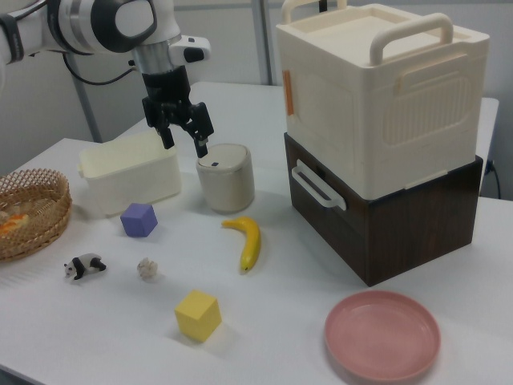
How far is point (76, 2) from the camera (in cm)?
68.8
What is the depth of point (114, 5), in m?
0.68
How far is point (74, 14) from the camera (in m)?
0.69
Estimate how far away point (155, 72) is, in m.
0.81
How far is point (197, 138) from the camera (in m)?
0.86
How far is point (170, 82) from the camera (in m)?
0.82
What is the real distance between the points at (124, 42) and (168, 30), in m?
0.10
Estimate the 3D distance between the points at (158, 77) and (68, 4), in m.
0.18
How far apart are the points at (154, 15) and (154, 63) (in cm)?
7.9
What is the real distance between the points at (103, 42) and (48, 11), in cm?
10.9
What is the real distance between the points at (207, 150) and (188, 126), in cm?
5.7
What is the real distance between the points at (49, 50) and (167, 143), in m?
0.27
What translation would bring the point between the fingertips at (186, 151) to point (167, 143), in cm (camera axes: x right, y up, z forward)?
-4.0, 1.5, 1.6
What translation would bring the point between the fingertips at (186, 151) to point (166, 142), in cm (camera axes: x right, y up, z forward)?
-4.1, 1.8, 1.3
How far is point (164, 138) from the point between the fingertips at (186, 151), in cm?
5.0
